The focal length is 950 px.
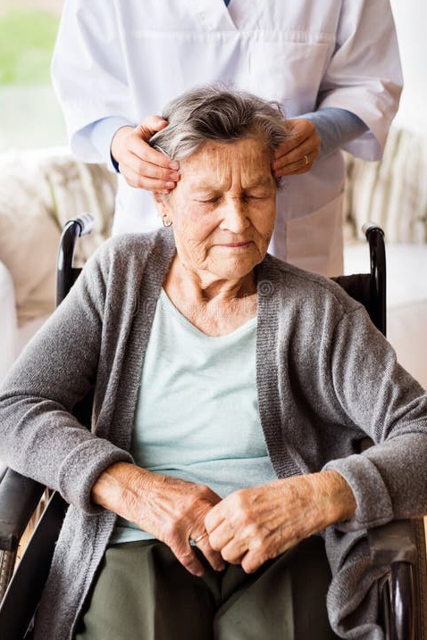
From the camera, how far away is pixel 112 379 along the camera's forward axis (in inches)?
62.8

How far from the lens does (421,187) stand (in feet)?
11.3

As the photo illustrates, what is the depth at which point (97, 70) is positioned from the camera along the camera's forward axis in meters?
1.87

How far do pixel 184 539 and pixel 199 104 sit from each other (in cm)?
68

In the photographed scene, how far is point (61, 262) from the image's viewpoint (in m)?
1.75

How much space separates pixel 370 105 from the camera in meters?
1.86

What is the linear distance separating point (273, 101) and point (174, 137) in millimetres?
284

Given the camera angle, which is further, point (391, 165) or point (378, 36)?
point (391, 165)

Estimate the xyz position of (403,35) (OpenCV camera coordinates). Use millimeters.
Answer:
(744, -1117, 3704)

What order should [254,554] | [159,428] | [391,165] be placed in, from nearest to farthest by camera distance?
1. [254,554]
2. [159,428]
3. [391,165]

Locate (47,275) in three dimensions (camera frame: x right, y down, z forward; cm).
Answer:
(-49, -13, 282)

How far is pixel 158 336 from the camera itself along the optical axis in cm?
163

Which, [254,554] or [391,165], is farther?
[391,165]

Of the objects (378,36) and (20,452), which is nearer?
(20,452)

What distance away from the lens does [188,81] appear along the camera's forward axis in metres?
1.83

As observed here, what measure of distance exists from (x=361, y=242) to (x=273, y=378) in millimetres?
1905

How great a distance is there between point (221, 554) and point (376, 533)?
9.0 inches

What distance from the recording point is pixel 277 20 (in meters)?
1.80

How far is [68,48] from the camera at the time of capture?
188cm

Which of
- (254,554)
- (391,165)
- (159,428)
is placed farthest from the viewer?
(391,165)

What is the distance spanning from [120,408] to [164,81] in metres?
0.65

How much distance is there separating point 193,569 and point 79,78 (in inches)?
38.8

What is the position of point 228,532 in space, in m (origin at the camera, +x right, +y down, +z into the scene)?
(0.02, 0.31, 1.38)
